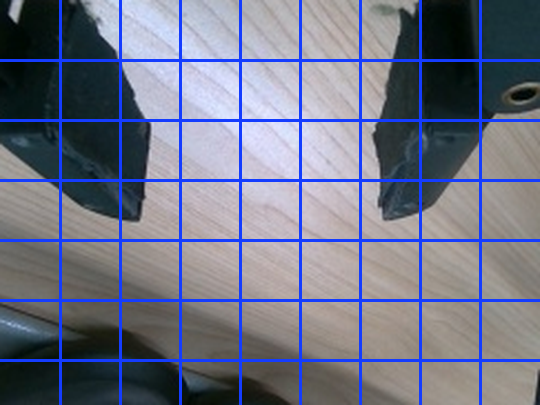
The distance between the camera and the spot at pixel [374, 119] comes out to 20.6 cm.
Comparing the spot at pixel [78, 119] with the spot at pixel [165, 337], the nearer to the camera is the spot at pixel [78, 119].
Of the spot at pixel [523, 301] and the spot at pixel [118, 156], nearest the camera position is the spot at pixel [118, 156].
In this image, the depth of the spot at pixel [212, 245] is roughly 22.7 cm.
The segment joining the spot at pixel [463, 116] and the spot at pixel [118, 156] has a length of 6.1 cm.
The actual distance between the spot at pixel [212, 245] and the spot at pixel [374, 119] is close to 9.3 cm.
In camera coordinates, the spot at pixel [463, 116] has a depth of 6.8 cm.
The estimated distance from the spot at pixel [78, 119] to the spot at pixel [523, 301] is 32.2 cm.
